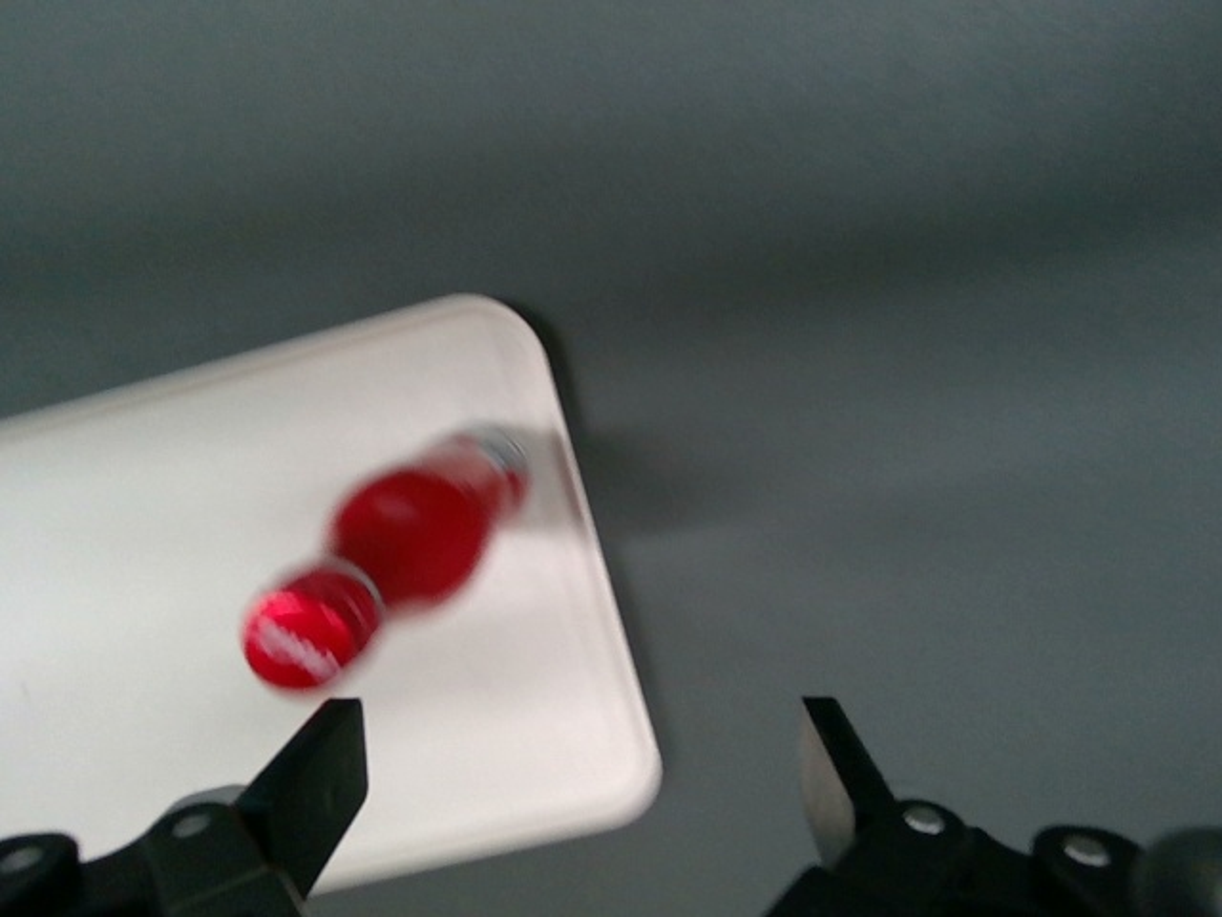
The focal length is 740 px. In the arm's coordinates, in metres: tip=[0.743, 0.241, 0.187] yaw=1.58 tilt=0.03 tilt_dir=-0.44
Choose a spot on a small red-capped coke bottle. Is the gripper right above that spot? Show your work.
Small red-capped coke bottle: at (409, 535)
Going straight down, the gripper lands at: (606, 509)
Gap right in the picture ≈ -0.054 m
Gap up in the picture ≈ 0.021 m, ignoring height (the point only appears below the landing spot because of the viewpoint)
Picture right, in the arm's axes = (cos(yaw), sin(yaw)) = (cos(1.58), sin(1.58)) = (-0.009, 1.000)
Picture up, in the arm's axes = (-sin(yaw), cos(yaw)) = (-1.000, -0.009)
Move = gap right × picture right + gap up × picture up = -0.054 × (-0.009, 1.000) + 0.021 × (-1.000, -0.009) = (-0.021, -0.054) m
New position = tip + move = (0.743, 0.241) + (-0.021, -0.054) = (0.722, 0.187) m
Distance to move = √((-0.021)² + (-0.054)²) = 0.058 m
Lined up (within 0.02 m)? 0.058 ≥ 0.02, so no
